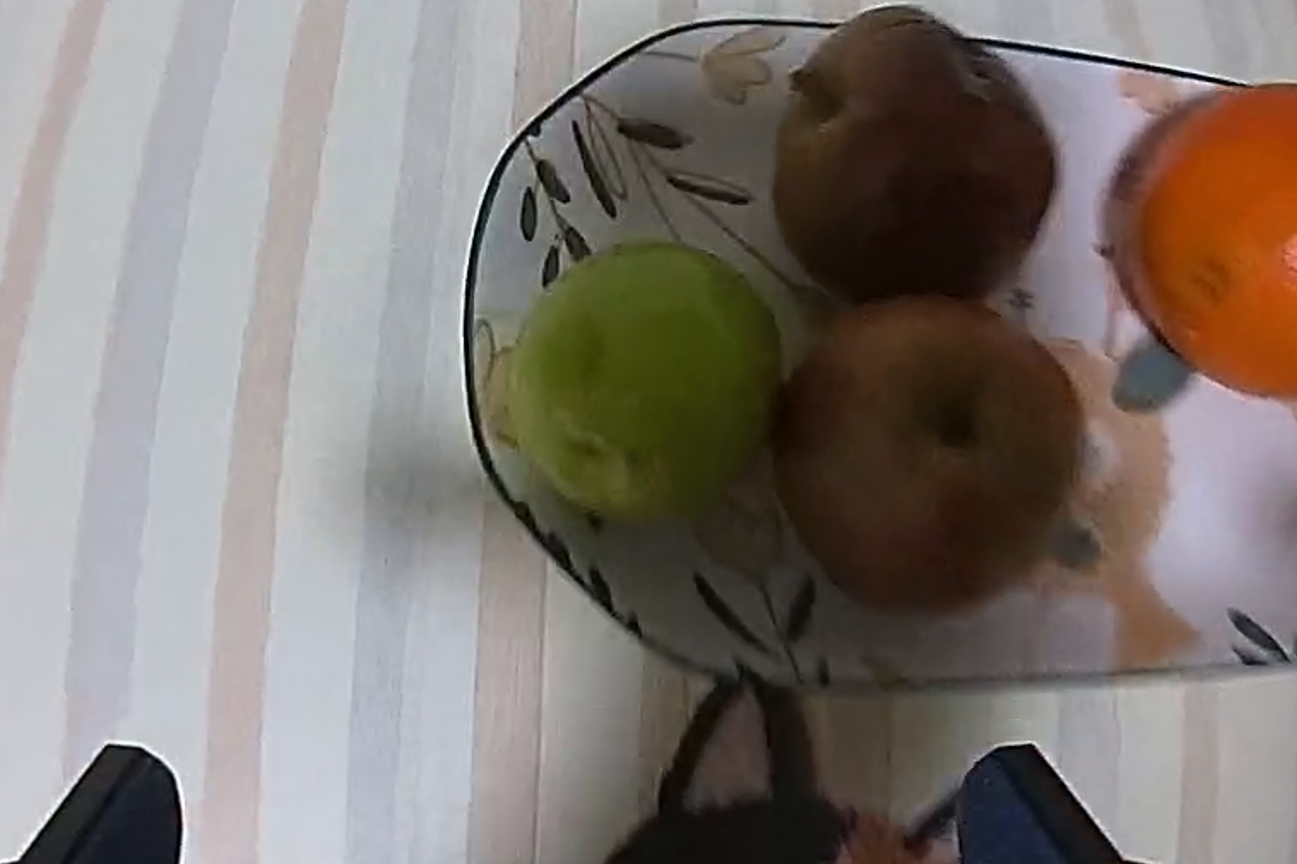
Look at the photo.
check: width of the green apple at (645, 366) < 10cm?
yes
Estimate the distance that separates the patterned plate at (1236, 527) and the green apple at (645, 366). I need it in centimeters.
~16.8cm
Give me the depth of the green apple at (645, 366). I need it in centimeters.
~18.9cm
